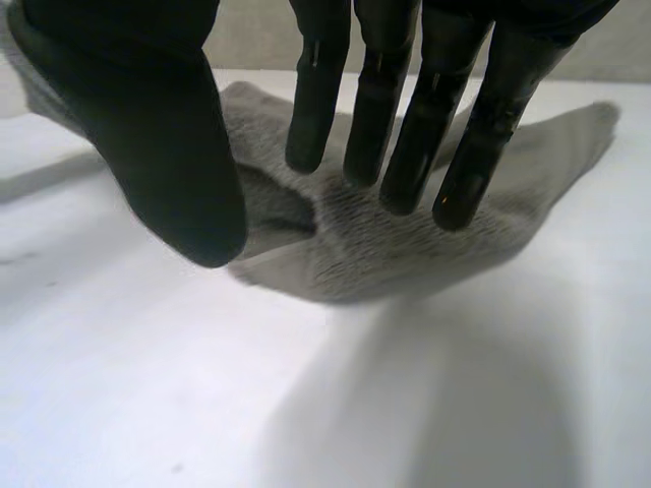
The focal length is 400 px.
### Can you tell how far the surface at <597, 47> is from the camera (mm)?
590 mm.

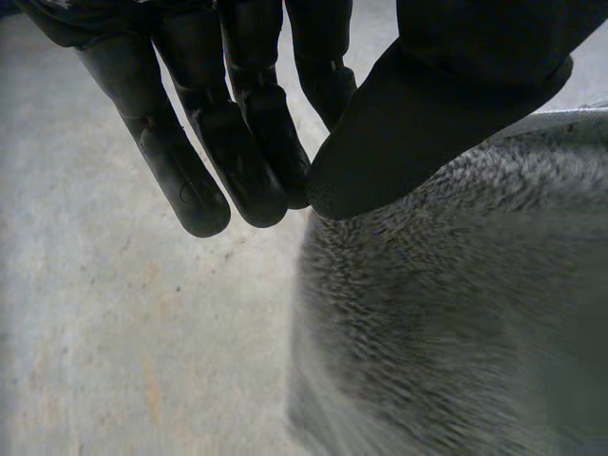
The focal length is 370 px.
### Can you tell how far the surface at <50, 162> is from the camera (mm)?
892 mm.

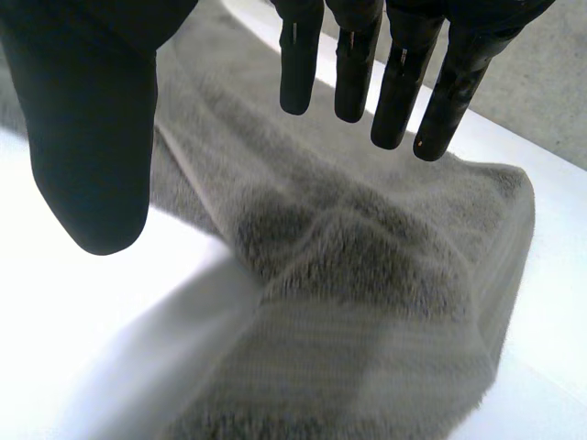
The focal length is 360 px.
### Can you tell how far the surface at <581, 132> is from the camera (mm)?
584 mm.

